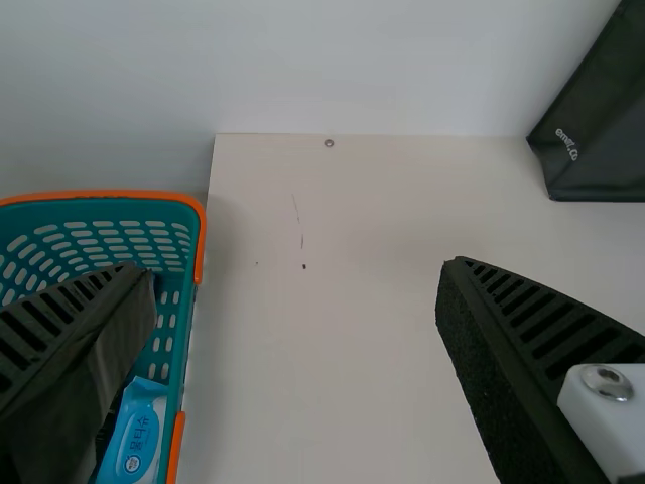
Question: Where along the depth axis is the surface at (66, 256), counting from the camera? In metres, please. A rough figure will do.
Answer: 0.54

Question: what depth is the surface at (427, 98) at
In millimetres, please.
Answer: 556

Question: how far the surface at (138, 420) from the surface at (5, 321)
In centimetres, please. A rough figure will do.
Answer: 46

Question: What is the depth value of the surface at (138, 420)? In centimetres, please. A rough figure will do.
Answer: 46

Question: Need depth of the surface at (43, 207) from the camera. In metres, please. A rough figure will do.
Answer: 0.47

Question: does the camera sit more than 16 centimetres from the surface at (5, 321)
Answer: No.

